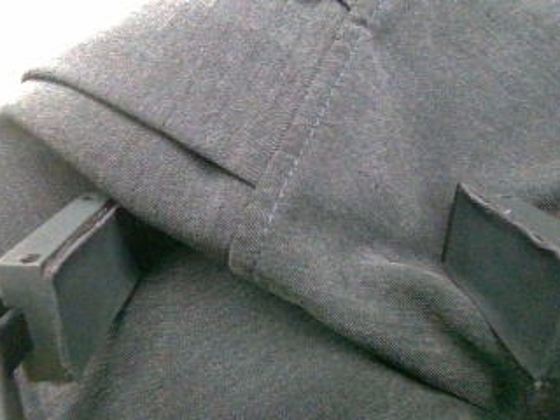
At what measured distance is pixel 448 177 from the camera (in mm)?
102

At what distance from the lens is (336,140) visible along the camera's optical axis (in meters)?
0.094

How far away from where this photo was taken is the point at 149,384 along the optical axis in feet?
0.277

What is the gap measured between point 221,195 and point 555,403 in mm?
87

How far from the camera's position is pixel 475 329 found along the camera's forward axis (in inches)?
3.35

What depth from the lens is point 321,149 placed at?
9.2 centimetres

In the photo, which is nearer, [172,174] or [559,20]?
[172,174]

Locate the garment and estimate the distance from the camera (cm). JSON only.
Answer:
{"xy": [335, 132], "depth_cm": 9.4}

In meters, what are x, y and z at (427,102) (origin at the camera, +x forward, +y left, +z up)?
(0.106, -0.041, 0.030)

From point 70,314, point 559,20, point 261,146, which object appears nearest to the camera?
point 70,314

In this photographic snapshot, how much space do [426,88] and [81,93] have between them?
90mm

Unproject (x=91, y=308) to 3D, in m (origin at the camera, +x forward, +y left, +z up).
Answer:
(0.076, 0.038, -0.020)

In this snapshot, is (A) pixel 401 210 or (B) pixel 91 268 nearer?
(B) pixel 91 268

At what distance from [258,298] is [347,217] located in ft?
0.096

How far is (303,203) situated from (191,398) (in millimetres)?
50

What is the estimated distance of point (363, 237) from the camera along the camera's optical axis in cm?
9.4

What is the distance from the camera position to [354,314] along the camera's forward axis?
3.38 inches

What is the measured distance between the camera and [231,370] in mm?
86
